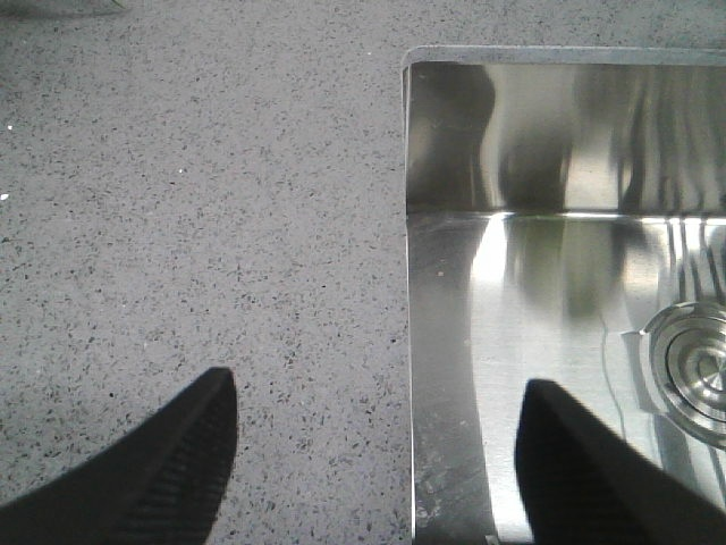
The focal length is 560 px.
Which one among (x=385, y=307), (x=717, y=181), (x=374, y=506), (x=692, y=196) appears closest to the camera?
(x=374, y=506)

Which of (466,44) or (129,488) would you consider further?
(466,44)

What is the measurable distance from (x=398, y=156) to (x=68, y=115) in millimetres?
217

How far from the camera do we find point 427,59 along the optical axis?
0.40 metres

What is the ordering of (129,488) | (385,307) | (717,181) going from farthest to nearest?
(717,181) > (385,307) > (129,488)

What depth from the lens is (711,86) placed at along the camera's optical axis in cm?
40.8

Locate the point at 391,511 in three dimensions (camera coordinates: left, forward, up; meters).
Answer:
(-0.019, 0.249, -0.117)

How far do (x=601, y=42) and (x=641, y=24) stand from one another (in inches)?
1.47

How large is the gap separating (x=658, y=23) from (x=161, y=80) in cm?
35.9

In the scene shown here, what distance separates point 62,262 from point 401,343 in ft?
0.63

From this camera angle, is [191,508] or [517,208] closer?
[191,508]

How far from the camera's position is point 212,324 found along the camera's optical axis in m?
0.29

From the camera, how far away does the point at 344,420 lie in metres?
0.27

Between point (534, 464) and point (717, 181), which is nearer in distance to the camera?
point (534, 464)

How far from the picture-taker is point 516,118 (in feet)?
1.49

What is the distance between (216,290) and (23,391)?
104 mm

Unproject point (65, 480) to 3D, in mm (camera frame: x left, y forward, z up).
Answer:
(38, 76, -32)

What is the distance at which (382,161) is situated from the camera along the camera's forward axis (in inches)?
13.68

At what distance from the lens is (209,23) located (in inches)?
16.22

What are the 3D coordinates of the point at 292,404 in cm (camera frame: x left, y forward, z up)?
(2.8, 27.3, -7.7)

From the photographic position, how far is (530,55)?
1.309 feet

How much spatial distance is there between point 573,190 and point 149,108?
1.323 feet

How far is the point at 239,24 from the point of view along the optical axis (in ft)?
1.35
